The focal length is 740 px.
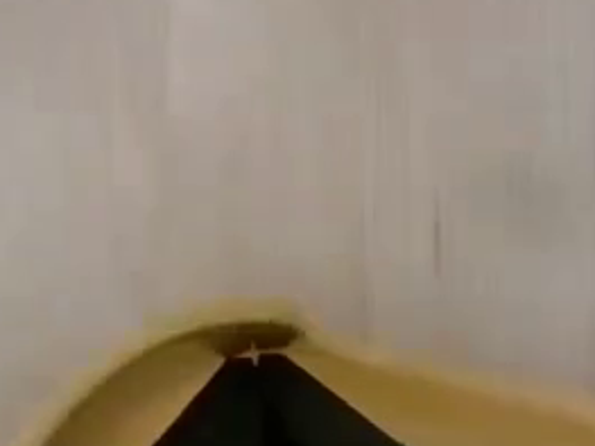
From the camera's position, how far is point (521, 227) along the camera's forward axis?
6.23 inches

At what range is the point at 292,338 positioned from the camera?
0.496 ft

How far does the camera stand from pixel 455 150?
0.524 ft

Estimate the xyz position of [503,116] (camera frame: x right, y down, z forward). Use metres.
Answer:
(0.042, -0.022, 0.161)

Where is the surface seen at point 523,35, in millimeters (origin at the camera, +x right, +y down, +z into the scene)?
(46, -39, 164)

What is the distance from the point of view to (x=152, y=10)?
159 millimetres

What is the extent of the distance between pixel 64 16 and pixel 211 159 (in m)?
0.046

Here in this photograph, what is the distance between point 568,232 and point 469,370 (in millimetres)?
35

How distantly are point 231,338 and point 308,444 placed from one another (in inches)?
2.92

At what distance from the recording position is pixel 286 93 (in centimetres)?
15.9

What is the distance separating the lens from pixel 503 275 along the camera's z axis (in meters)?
0.157

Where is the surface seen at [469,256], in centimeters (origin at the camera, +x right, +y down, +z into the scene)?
(3.4, 0.7, 15.7)

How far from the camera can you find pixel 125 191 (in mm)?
153

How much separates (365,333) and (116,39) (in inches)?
3.24

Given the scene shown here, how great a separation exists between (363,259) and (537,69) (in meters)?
0.054

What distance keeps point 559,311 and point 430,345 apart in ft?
0.087

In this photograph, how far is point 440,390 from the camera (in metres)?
0.151

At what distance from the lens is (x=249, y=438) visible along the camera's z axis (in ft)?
0.262
